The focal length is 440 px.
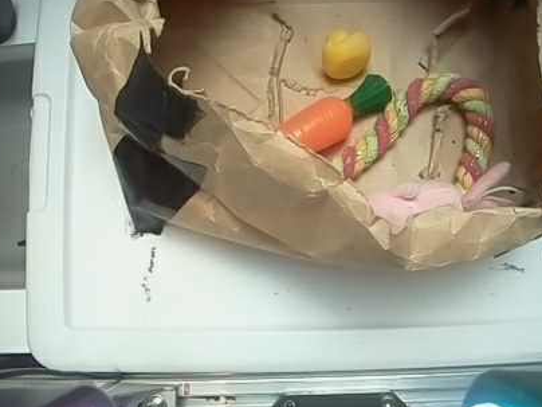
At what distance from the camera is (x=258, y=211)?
199 mm

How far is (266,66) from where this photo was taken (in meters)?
0.309

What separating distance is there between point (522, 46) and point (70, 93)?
307 millimetres

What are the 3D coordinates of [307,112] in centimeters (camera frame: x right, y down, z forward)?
(2.3, -5.7, 28.3)

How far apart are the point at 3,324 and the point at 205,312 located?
14.4 centimetres

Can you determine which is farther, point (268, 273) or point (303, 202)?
point (268, 273)

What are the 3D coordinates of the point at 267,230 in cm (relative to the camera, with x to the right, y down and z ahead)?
(-0.2, 1.2, 20.5)

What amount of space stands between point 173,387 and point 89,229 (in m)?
0.119

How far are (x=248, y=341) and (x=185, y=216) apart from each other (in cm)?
9.0

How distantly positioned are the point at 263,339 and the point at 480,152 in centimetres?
18.1

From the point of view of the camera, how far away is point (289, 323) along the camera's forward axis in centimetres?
27.5

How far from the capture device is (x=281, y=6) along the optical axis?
12.51 inches

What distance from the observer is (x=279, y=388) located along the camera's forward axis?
26.9 centimetres

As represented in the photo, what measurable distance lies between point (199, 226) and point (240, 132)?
0.087m

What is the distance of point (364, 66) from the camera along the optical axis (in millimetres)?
299

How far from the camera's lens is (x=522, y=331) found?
266 millimetres

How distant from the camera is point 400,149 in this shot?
296 millimetres

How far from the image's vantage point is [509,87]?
0.294 metres

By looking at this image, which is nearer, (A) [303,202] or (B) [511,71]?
(A) [303,202]

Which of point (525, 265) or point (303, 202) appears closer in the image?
point (303, 202)

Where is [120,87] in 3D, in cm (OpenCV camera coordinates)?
(-6.7, -5.1, 20.1)
